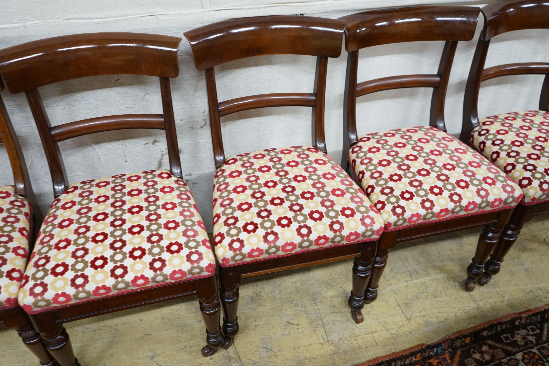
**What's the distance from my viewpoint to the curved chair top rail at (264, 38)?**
Roughly 142.4 cm.

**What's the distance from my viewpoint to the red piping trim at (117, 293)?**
Roughly 124.5 cm.

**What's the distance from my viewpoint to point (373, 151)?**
Roughly 157.0 cm.

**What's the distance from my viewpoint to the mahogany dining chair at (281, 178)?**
Roughly 145.5 cm.

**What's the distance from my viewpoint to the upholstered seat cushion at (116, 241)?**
Roughly 128.5 cm.

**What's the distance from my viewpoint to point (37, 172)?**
Roughly 162.2 cm.

